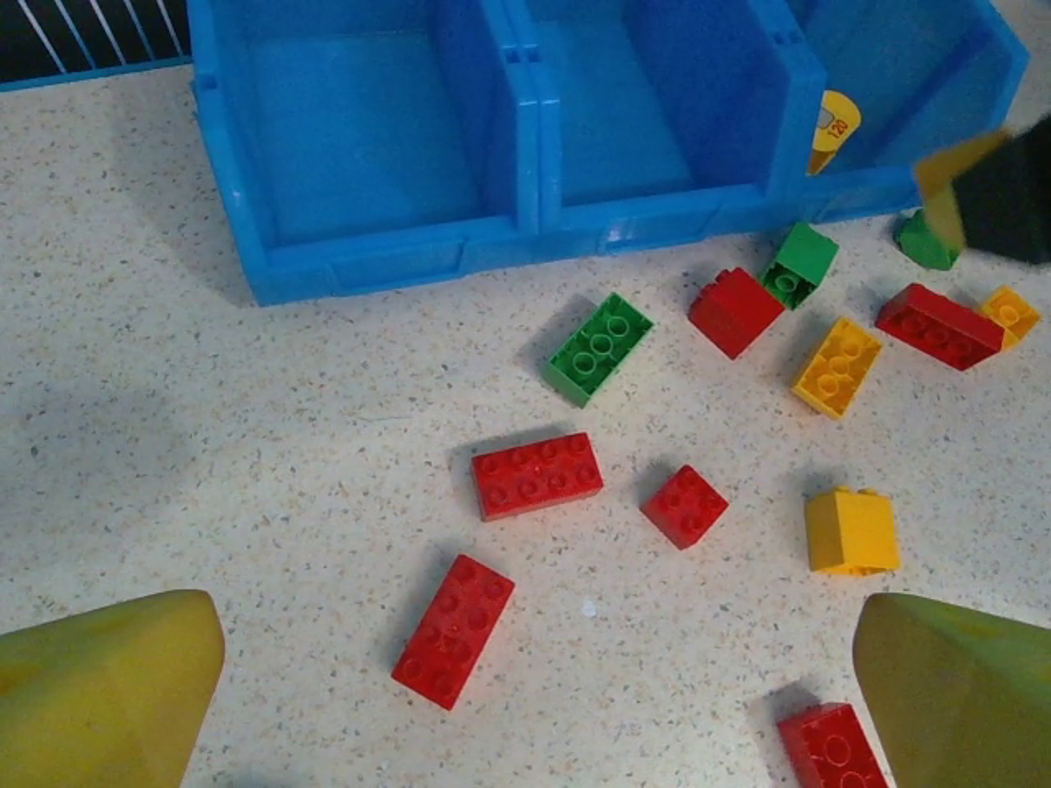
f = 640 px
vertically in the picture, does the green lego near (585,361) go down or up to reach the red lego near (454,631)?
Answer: down
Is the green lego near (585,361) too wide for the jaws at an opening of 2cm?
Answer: yes
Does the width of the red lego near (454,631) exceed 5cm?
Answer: no
